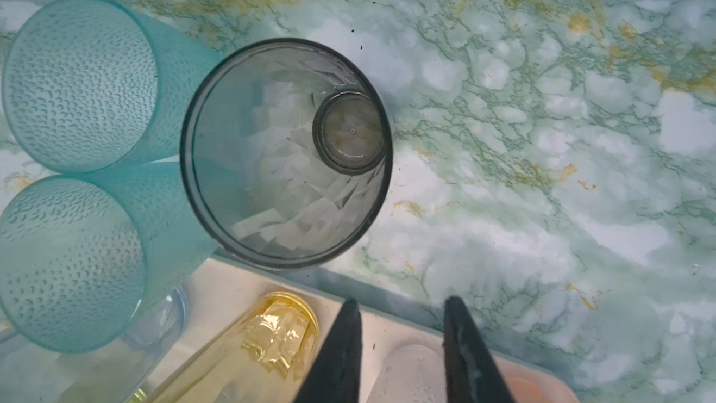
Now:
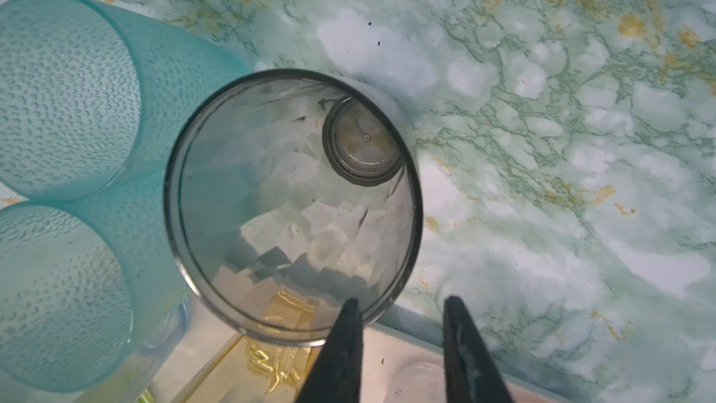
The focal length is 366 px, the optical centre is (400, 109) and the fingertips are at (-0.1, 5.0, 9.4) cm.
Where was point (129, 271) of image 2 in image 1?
[143, 234]
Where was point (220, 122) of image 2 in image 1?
[226, 94]
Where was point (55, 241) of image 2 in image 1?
[75, 219]
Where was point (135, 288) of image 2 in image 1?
[148, 254]
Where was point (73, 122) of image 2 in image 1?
[90, 117]
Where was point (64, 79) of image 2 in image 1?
[84, 79]
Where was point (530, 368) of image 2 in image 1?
[513, 344]
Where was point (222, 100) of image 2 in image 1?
[228, 67]
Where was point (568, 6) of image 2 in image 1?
[523, 9]
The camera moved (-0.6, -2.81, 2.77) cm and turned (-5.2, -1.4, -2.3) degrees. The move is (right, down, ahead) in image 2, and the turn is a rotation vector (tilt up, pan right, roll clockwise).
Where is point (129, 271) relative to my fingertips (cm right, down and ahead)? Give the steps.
Match in image 1: (143, 234)
Lens distortion: small
Without the rotation = (143, 234) rotated by (5.2, 1.4, 2.3) degrees = (158, 187)
Shift in y = 187 - 271 = -84 px
Pixels from centre = 187 - 109 = 78 px
Depth = (focal length · move down - pixels from centre · move ahead) / shift = (366 · (-2.81) - 78 · 2.77) / (-84) = (-1028.46 - 216.06) / (-84) = -1244.52 / (-84) = 14.8 cm
Right of the camera ≈ -11.0 cm
Down from the camera ≈ 6.2 cm
Offset = (right, down, depth) - fingertips = (-11.0, 6.2, 14.8) - (-0.1, 5.0, 9.4) = (-10.9, 1.2, 5.4) cm
Is that point where the fingertips would close? no
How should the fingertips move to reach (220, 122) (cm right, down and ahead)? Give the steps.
Match in image 1: (226, 94)
Lens distortion: small
Without the rotation = (226, 94) rotated by (5.2, 1.4, 2.3) degrees = (237, 54)
Shift in y = 54 - 122 = -68 px
Pixels from centre = 54 - 109 = -55 px
Depth = (focal length · move down - pixels from centre · move ahead) / shift = (366 · (-2.81) - (-55) · 2.77) / (-68) = (-1028.46 - (-152.35)) / (-68) = -876.11 / (-68) = 12.9 cm
Right of the camera = (x - centre x) · depth / focal length = (220 - 400) · 12.9 / 366 = -6.3 cm
Down from the camera = (y - centre y) · depth / focal length = (122 - 109) · 12.9 / 366 = 0.5 cm
Offset = (right, down, depth) - fingertips = (-6.3, 0.5, 12.9) - (-0.1, 5.0, 9.4) = (-6.2, -4.5, 3.5) cm
Is that point where the fingertips would close? no
